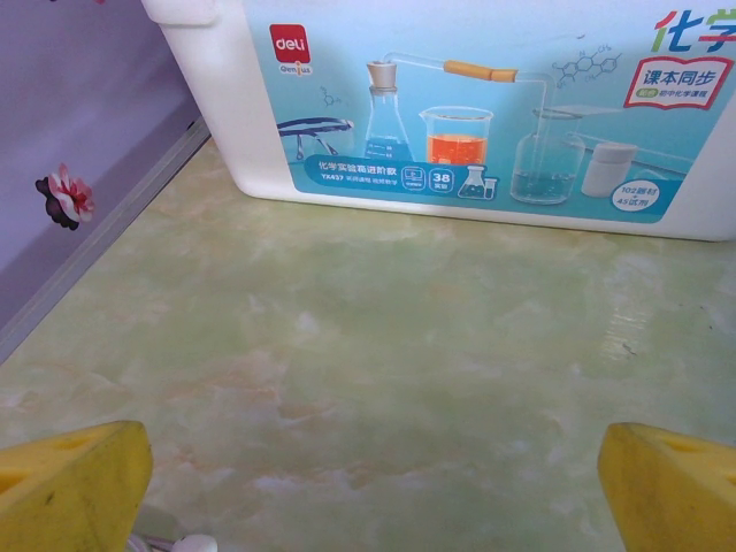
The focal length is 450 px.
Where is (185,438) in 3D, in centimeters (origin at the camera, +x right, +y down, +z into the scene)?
(-7.1, 6.3, 17.4)

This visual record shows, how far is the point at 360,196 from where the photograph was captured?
0.242 metres

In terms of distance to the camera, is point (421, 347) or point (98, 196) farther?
point (98, 196)

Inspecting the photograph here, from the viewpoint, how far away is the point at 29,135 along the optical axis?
11.03 inches

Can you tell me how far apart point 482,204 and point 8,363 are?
0.237 m

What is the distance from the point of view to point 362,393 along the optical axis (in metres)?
0.181

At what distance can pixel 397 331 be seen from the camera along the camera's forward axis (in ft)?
0.656

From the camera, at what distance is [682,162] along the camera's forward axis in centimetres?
18.4

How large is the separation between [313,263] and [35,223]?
0.200 meters

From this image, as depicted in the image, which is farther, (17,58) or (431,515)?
(17,58)

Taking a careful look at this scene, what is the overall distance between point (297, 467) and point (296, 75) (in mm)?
159

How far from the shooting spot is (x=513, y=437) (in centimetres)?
16.4

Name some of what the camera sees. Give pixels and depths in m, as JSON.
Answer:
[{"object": "worktop", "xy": [380, 345], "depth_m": 0.196}]

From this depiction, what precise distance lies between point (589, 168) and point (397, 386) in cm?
12.6

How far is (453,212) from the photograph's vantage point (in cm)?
23.6

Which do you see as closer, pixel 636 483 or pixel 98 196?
pixel 636 483

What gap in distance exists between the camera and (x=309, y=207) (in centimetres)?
26.3

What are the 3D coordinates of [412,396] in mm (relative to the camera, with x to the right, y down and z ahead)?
(18, 48, 179)
